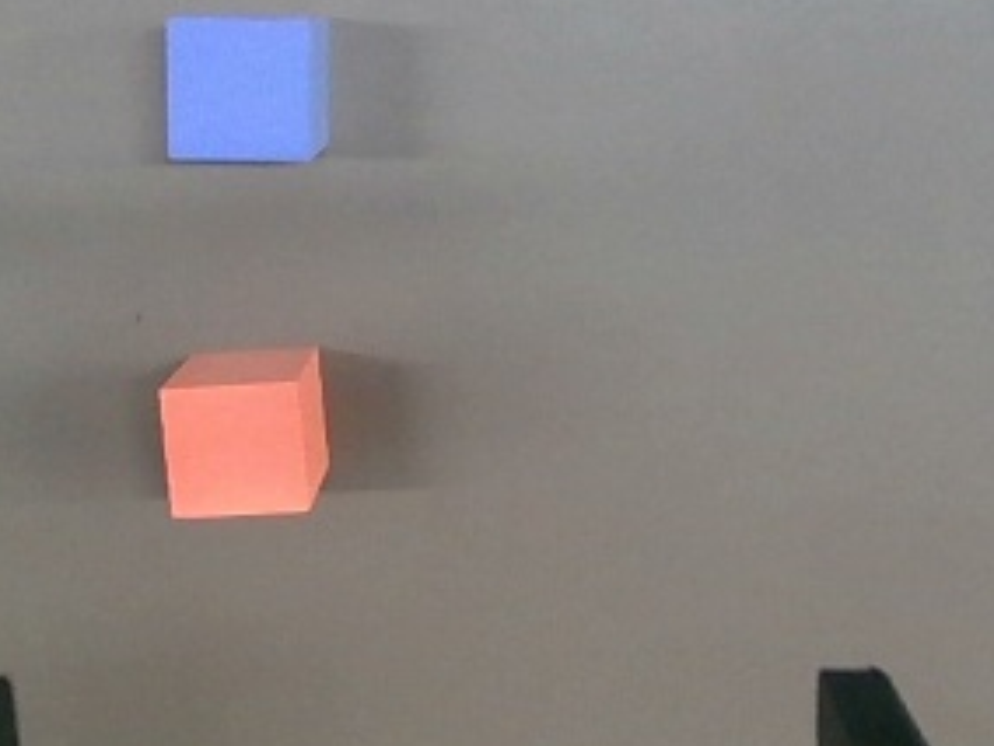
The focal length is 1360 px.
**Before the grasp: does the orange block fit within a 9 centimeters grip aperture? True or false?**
true

